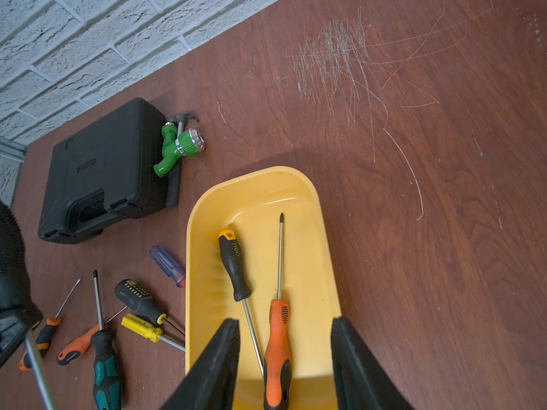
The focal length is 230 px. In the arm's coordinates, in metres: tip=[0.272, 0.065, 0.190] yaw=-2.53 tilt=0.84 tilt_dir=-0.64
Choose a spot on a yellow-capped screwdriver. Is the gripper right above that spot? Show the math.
Yellow-capped screwdriver: pixel (134, 323)
Going straight down, the gripper lands at: (332, 306)
Gap right in the image ≈ -0.292 m
Gap up in the image ≈ -0.036 m
Image right, in the arm's axes = (cos(yaw), sin(yaw)) = (cos(-2.53), sin(-2.53)) = (-0.819, -0.574)
Image up, in the arm's axes = (-sin(yaw), cos(yaw)) = (0.574, -0.819)
Move = gap right × image right + gap up × image up = -0.292 × (-0.819, -0.574) + (-0.036) × (0.574, -0.819) = (0.218, 0.197) m
Goal = tip + move = (0.272, 0.065) + (0.218, 0.197) = (0.490, 0.262) m
Length of the move = √(0.218² + 0.197²) = 0.294 m
Lined up (within 0.02 m)? 0.294 ≥ 0.02, so no
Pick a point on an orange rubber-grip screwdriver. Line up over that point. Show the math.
Orange rubber-grip screwdriver: pixel (278, 370)
Going straight down, the gripper lands at: (332, 306)
Gap right in the image ≈ -0.067 m
Gap up in the image ≈ -0.064 m
Image right, in the arm's axes = (cos(yaw), sin(yaw)) = (cos(-2.53), sin(-2.53)) = (-0.819, -0.574)
Image up, in the arm's axes = (-sin(yaw), cos(yaw)) = (0.574, -0.819)
Move = gap right × image right + gap up × image up = -0.067 × (-0.819, -0.574) + (-0.064) × (0.574, -0.819) = (0.018, 0.091) m
Goal = tip + move = (0.272, 0.065) + (0.018, 0.091) = (0.290, 0.156) m
Length of the move = √(0.018² + 0.091²) = 0.093 m
Already lined up (within 0.02 m)? 0.093 ≥ 0.02, so no
